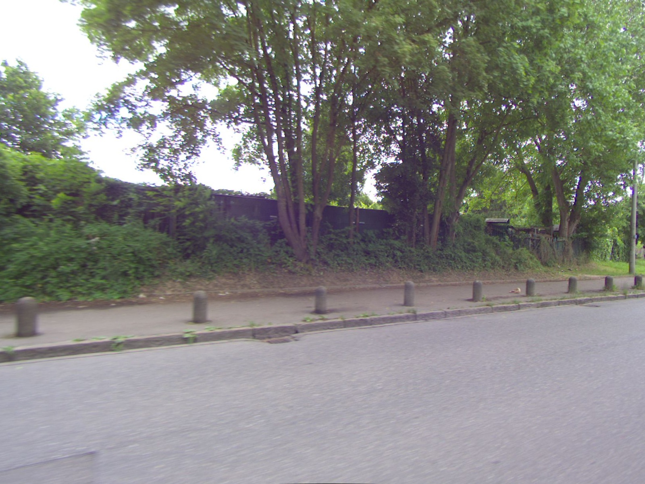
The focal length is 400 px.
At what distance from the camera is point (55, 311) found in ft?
24.1

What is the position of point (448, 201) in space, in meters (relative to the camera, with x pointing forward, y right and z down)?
(17.29, 5.56, -1.73)

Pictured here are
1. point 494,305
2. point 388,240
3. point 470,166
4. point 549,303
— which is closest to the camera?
point 494,305

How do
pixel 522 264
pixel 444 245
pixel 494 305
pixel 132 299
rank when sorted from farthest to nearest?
1. pixel 522 264
2. pixel 444 245
3. pixel 494 305
4. pixel 132 299

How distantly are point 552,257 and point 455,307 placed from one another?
17.5 meters

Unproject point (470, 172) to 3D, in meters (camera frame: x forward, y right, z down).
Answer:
(17.88, 6.71, -3.02)

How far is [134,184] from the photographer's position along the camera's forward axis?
11343mm

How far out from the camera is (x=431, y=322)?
317 inches

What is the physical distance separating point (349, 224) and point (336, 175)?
191cm

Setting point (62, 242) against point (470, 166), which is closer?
point (62, 242)

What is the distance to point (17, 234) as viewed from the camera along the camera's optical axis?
29.2 feet

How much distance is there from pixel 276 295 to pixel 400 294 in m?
3.46

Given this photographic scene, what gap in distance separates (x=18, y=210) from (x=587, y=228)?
30.0 metres

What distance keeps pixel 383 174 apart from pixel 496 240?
26.3ft

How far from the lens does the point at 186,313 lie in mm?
7432

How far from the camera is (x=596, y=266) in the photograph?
80.6ft

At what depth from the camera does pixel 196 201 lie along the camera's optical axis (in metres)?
11.9

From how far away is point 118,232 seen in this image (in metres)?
9.80

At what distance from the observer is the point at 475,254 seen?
56.5 feet

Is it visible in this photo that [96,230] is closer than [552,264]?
Yes

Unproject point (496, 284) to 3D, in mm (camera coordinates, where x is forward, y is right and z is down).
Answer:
(14378, 6395, 1482)

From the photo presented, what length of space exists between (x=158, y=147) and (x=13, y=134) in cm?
553
